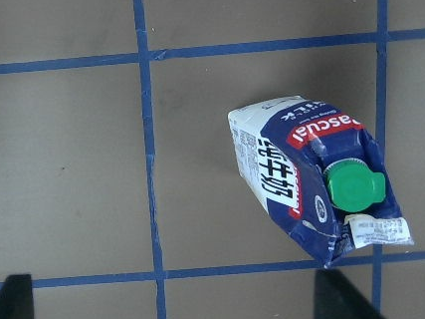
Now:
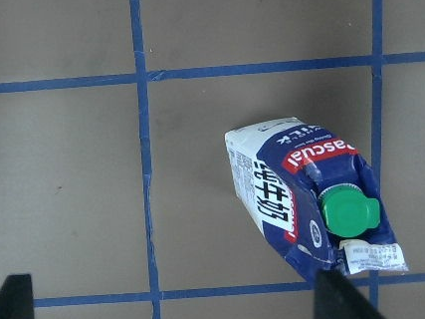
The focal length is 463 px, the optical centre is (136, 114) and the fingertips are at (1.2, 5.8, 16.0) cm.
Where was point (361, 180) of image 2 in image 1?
[367, 155]
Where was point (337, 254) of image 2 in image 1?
[343, 229]
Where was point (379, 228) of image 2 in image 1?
[385, 202]
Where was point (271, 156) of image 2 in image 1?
[275, 132]
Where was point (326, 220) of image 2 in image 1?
[331, 195]
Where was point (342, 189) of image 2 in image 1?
[348, 164]
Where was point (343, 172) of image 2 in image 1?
[349, 147]
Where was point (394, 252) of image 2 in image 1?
[400, 226]
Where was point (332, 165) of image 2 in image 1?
[338, 140]
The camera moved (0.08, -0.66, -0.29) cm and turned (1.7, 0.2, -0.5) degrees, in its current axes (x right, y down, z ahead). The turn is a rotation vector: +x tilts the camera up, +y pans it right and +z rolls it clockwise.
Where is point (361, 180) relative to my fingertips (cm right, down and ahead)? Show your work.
In image 1: (367, 155)
Lens distortion: small
With the camera's turn undone = (367, 155) rotated by (-1.7, -0.2, 0.5) degrees = (365, 171)
Disparity in y = 171 − 180 = -9 px, too small to triangulate
Estimated depth ≈ 30.1 cm
Right of the camera = (x − centre x) × depth ÷ focal length = (361 − 136) × 30.1 ÷ 463 = 14.6 cm
Down from the camera = (y − centre y) × depth ÷ focal length = (180 − 114) × 30.1 ÷ 463 = 4.3 cm
Offset = (right, down, depth) − fingertips = (14.6, 4.3, 30.1) − (1.2, 5.8, 16.0) = (13.4, -1.5, 14.1) cm
Between the fingers? no
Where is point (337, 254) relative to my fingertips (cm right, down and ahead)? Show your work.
In image 1: (343, 229)
Lens distortion: small
With the camera's turn undone = (343, 229) rotated by (-1.7, -0.2, 0.5) degrees = (342, 245)
Disparity in y = 245 − 254 = -9 px, too small to triangulate
Estimated depth ≈ 29.9 cm
Right of the camera = (x − centre x) × depth ÷ focal length = (337 − 136) × 29.9 ÷ 463 = 13.0 cm
Down from the camera = (y − centre y) × depth ÷ focal length = (254 − 114) × 29.9 ÷ 463 = 9.0 cm
Offset = (right, down, depth) − fingertips = (13.0, 9.0, 29.9) − (1.2, 5.8, 16.0) = (11.8, 3.2, 13.9) cm
Between the fingers? no
